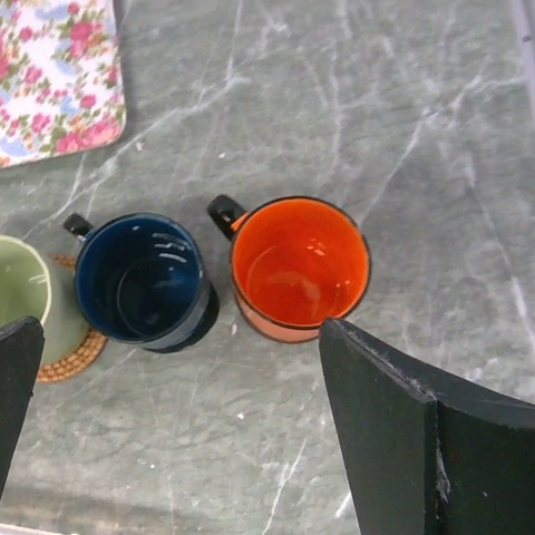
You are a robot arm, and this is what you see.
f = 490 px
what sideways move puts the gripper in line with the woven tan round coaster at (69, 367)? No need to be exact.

left: 4 in

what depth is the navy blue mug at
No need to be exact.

~16 in

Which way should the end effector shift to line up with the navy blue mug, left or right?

left

